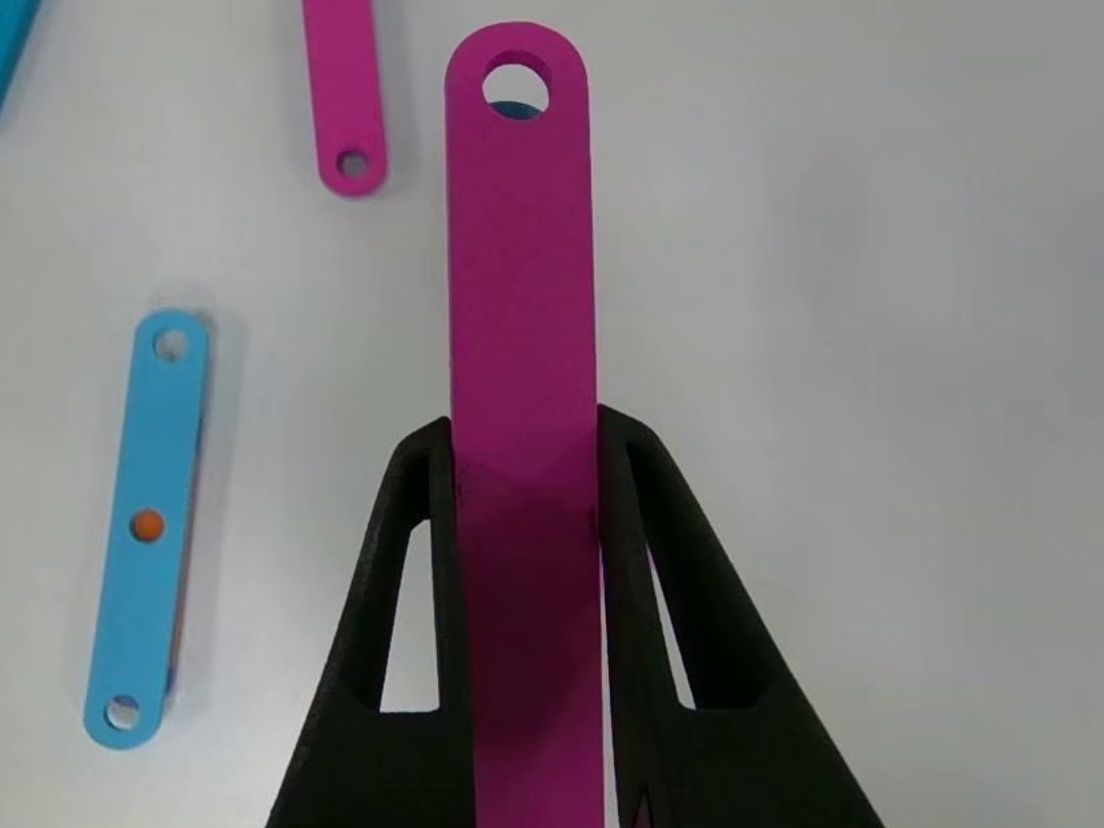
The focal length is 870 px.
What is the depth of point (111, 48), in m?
0.255
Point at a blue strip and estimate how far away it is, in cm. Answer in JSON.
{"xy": [147, 526], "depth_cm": 24.0}
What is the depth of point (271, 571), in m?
0.250
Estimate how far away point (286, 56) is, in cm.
25.9
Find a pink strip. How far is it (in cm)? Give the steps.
Position in the image: (521, 260)
Opposite edges: (455, 444), (596, 440)
Size in pixels = √((596 − 455)² + (444 − 440)²) = 141 px
Actual size ≈ 2.0 cm
Distance = focal length × actual size ÷ size in pixels = 870 × 2.0 ÷ 141 = 12.3 cm
